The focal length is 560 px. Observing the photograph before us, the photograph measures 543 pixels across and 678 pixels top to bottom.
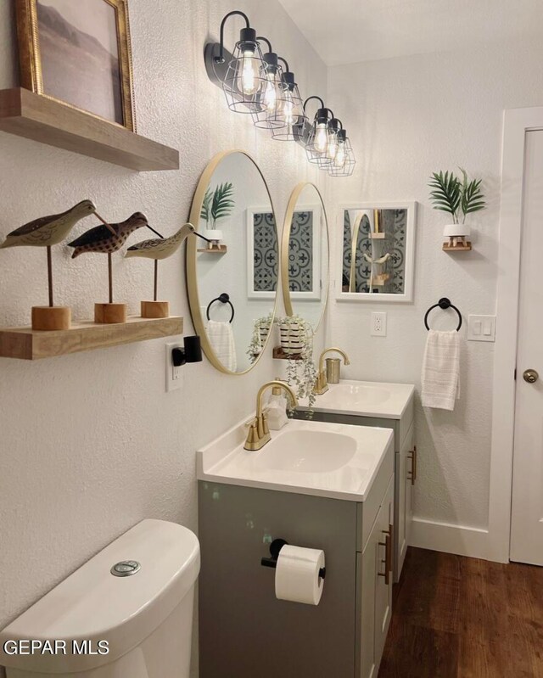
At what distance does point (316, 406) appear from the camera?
236 centimetres

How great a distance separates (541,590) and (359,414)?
3.82ft

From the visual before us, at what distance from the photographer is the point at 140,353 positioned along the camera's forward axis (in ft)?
4.41

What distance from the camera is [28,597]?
103cm

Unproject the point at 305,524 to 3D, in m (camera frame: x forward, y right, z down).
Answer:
(1.53, 0.09, 0.51)

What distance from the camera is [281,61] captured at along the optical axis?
7.28ft

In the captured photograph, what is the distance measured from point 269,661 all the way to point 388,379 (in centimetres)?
157

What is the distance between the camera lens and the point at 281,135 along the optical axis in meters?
2.12

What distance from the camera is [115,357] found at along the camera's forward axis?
1251 mm

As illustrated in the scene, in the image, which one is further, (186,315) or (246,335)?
(246,335)

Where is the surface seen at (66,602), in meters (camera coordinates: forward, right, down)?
(1.03, -0.38, 0.49)

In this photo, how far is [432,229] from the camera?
2.70 m

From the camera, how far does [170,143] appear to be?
1.44m

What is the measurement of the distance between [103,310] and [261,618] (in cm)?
104

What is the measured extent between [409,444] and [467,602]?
2.28ft

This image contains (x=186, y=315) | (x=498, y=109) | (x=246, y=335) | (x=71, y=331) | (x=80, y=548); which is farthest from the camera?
(x=498, y=109)

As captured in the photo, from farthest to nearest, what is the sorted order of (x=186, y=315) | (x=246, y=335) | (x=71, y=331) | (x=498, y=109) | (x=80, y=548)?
1. (x=498, y=109)
2. (x=246, y=335)
3. (x=186, y=315)
4. (x=80, y=548)
5. (x=71, y=331)

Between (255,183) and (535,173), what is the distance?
54.7 inches

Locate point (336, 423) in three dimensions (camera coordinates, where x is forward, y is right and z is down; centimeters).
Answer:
(215, 25, 33)

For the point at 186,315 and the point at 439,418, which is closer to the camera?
the point at 186,315

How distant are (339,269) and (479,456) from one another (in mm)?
1158

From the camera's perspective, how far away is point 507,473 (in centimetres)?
268

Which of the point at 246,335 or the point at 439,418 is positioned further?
the point at 439,418
